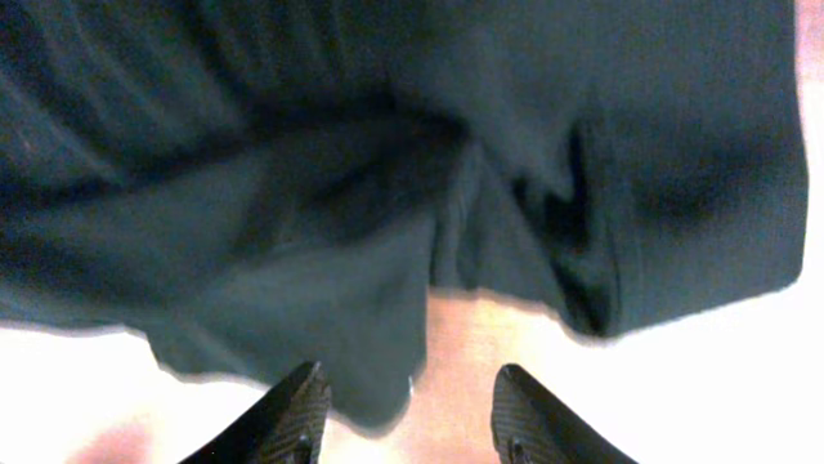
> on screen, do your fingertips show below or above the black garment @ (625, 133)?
below
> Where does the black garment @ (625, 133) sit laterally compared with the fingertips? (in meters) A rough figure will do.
0.08 m to the right
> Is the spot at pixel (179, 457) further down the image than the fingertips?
yes
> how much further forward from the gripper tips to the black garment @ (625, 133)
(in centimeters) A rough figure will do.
8 cm
